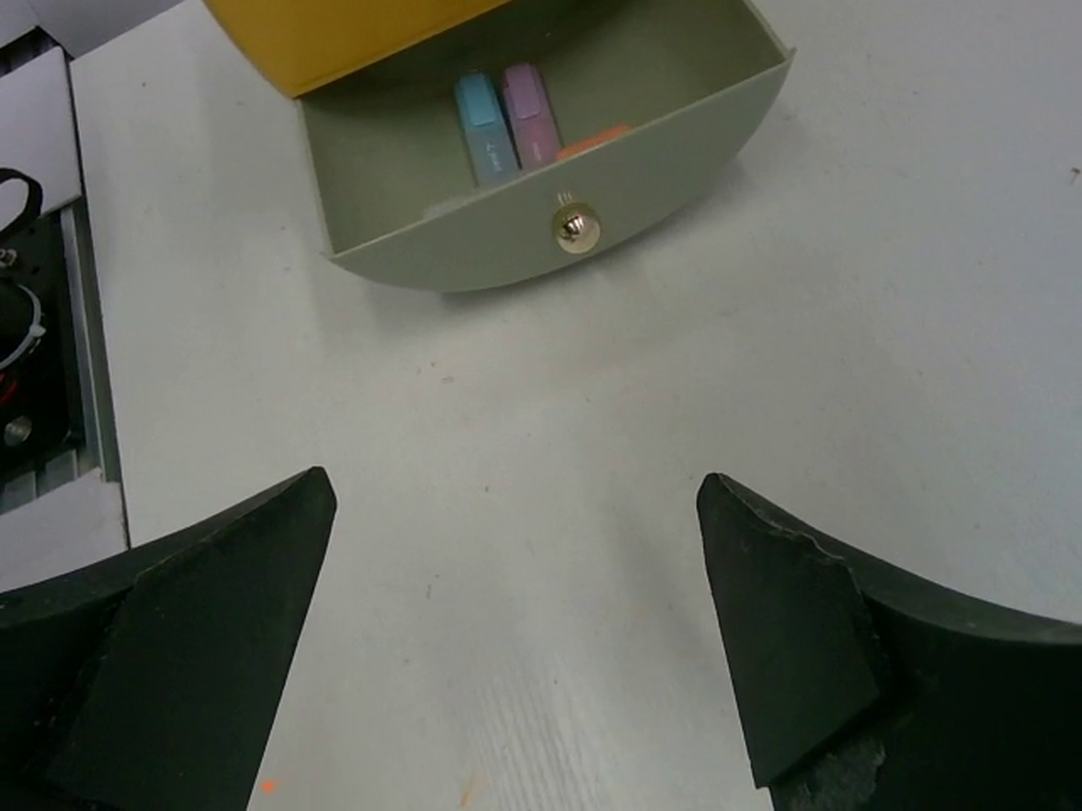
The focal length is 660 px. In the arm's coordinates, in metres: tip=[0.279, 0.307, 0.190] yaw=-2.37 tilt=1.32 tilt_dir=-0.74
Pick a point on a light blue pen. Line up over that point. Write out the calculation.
Light blue pen: pixel (475, 93)
Going straight down, the gripper lands at: (607, 604)
Error right in the image ≈ -0.060 m
Error up in the image ≈ 0.277 m
Image right, in the arm's axes = (cos(yaw), sin(yaw)) = (cos(-2.37), sin(-2.37)) = (-0.717, -0.697)
Image up, in the arm's axes = (-sin(yaw), cos(yaw)) = (0.697, -0.717)
Move = error right · image right + error up · image up = -0.060 · (-0.717, -0.697) + 0.277 · (0.697, -0.717) = (0.236, -0.157) m
Target = tip + move = (0.279, 0.307) + (0.236, -0.157) = (0.515, 0.150) m
Length of the move = √(0.236² + (-0.157)²) = 0.283 m
Lined up before moving (within 0.02 m)? 0.283 ≥ 0.02, so no
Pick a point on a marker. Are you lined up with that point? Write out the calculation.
Marker: pixel (524, 85)
Going straight down, the gripper lands at: (607, 604)
Error right in the image ≈ -0.032 m
Error up in the image ≈ 0.278 m
Image right, in the arm's axes = (cos(yaw), sin(yaw)) = (cos(-2.37), sin(-2.37)) = (-0.717, -0.697)
Image up, in the arm's axes = (-sin(yaw), cos(yaw)) = (0.697, -0.717)
Move = error right · image right + error up · image up = -0.032 · (-0.717, -0.697) + 0.278 · (0.697, -0.717) = (0.217, -0.177) m
Target = tip + move = (0.279, 0.307) + (0.217, -0.177) = (0.496, 0.130) m
Length of the move = √(0.217² + (-0.177)²) = 0.280 m
Lined up (within 0.02 m)? 0.280 ≥ 0.02, so no
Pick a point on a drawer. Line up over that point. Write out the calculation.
Drawer: pixel (678, 71)
Going straight down, the gripper lands at: (607, 604)
Error right in the image ≈ 0.053 m
Error up in the image ≈ 0.260 m
Image right, in the arm's axes = (cos(yaw), sin(yaw)) = (cos(-2.37), sin(-2.37)) = (-0.717, -0.697)
Image up, in the arm's axes = (-sin(yaw), cos(yaw)) = (0.697, -0.717)
Move = error right · image right + error up · image up = 0.053 · (-0.717, -0.697) + 0.260 · (0.697, -0.717) = (0.143, -0.223) m
Target = tip + move = (0.279, 0.307) + (0.143, -0.223) = (0.422, 0.084) m
Length of the move = √(0.143² + (-0.223)²) = 0.265 m
Lined up before moving (within 0.02 m)? 0.265 ≥ 0.02, so no
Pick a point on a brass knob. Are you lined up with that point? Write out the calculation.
Brass knob: pixel (577, 227)
Going straight down, the gripper lands at: (607, 604)
Error right in the image ≈ -0.001 m
Error up in the image ≈ 0.158 m
Image right, in the arm's axes = (cos(yaw), sin(yaw)) = (cos(-2.37), sin(-2.37)) = (-0.717, -0.697)
Image up, in the arm's axes = (-sin(yaw), cos(yaw)) = (0.697, -0.717)
Move = error right · image right + error up · image up = -0.001 · (-0.717, -0.697) + 0.158 · (0.697, -0.717) = (0.111, -0.113) m
Target = tip + move = (0.279, 0.307) + (0.111, -0.113) = (0.390, 0.194) m
Length of the move = √(0.111² + (-0.113)²) = 0.158 m
Lined up (within 0.02 m)? 0.158 ≥ 0.02, so no
